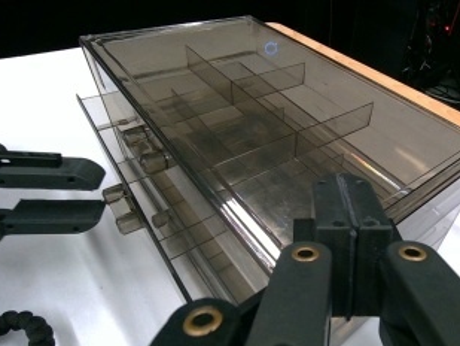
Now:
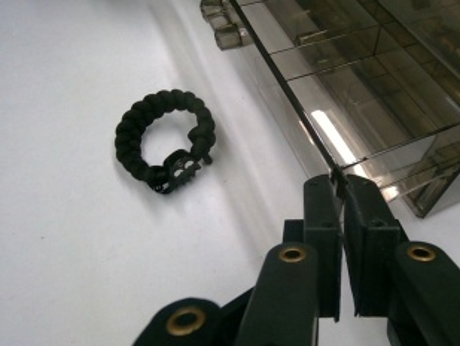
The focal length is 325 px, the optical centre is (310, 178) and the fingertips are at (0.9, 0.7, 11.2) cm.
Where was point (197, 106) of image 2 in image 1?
[32, 327]
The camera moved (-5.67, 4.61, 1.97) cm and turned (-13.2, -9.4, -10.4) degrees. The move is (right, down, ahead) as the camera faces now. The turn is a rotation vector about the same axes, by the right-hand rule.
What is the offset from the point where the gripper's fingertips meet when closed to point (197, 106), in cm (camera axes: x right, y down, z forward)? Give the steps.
Match in image 1: (32, 327)
Lens distortion: small
Without the rotation = (32, 327) rotated by (13.2, 9.4, 10.4) degrees = (113, 194)
Shift in y = 194 - 106 = 88 px
Pixels from centre = 194 - 178 = 16 px
Depth = (focal length * move down - pixels from centre * move ahead) / shift = (325 * 4.61 - 16 * 1.97) / 88 = (1498.25 - 31.52) / 88 = 1466.73 / 88 = 16.7 cm
Right of the camera = (x - centre x) * depth / focal length = (197 - 310) * 16.7 / 325 = -5.8 cm
Down from the camera = (y - centre y) * depth / focal length = (106 - 178) * 16.7 / 325 = -3.7 cm
From the fingertips = (right, down, depth) - fingertips = (-5.8, -3.7, 16.7) - (0.9, 0.7, 11.2) = (-6.7, -4.4, 5.5) cm
Between the fingers? no
